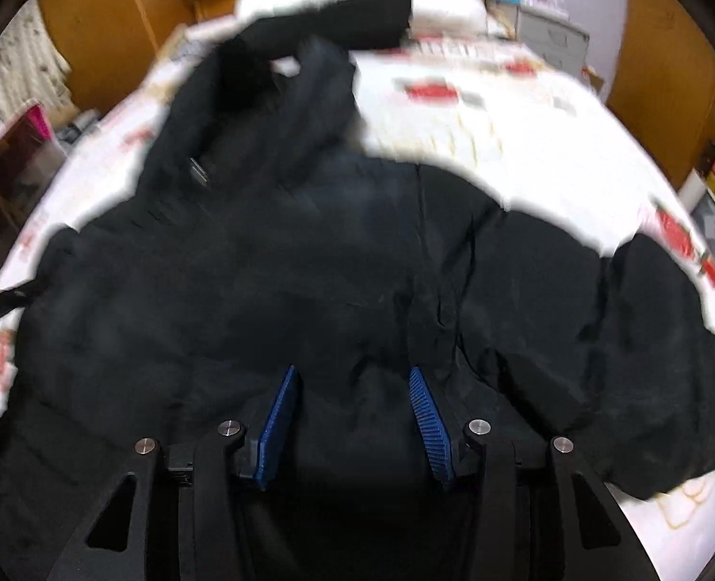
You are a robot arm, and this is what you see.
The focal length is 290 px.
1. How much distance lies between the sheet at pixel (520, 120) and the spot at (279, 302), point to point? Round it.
roughly 38cm
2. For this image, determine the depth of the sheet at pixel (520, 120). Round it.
roughly 30cm
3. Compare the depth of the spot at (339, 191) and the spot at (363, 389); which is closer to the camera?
the spot at (363, 389)
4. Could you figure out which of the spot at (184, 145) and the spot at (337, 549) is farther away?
the spot at (184, 145)
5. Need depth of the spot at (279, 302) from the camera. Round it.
roughly 14cm
